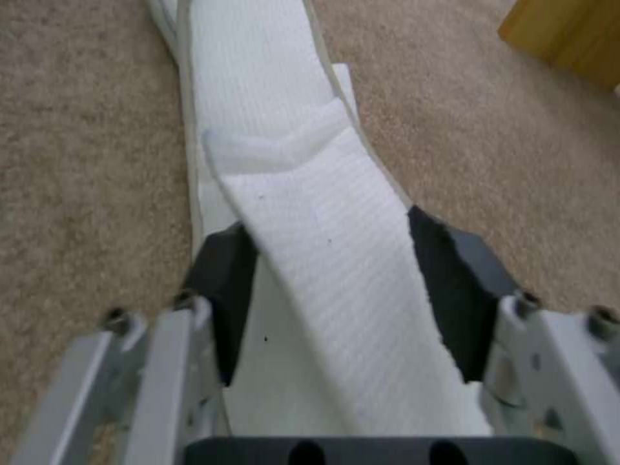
<question>Is the point at (268,337) located more distant from the camera compared to the point at (318,177)?</question>
<answer>nope</answer>
<question>I want to know how far the point at (358,256) is from the camera. Tell me briefly.</question>
<answer>166 millimeters or so.</answer>
<question>How much distance separates the camera from the point at (358,199)? Tell me briefly.</question>
<answer>Around 185 millimeters.</answer>
<question>Guess how far the point at (580,240) is from the lens. Tell me briefly.</question>
<answer>Maybe 336 millimeters.</answer>
<question>Judging from the image, how far is the point at (318,177) from the point at (268,337)? Tell me briefly.</question>
<answer>Close to 77 millimeters.</answer>
<question>Guess how far the point at (547,321) is from the lens. Answer in a sentence.</question>
<answer>Its depth is about 69 millimeters.</answer>
